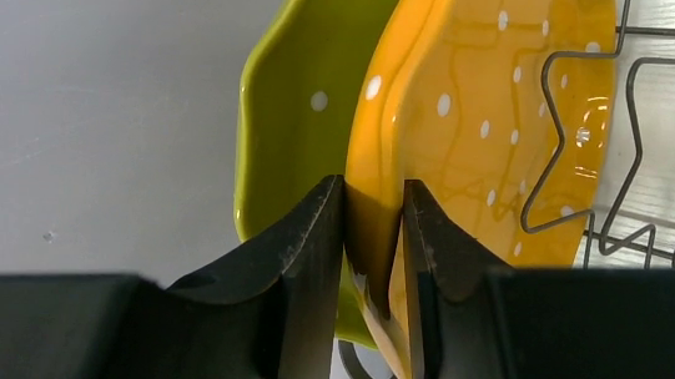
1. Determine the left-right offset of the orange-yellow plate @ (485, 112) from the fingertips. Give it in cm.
right 4.3 centimeters
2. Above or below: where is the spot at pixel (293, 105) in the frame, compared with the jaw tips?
above
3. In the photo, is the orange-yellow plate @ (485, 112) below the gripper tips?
no
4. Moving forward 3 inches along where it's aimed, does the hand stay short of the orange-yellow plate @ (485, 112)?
no
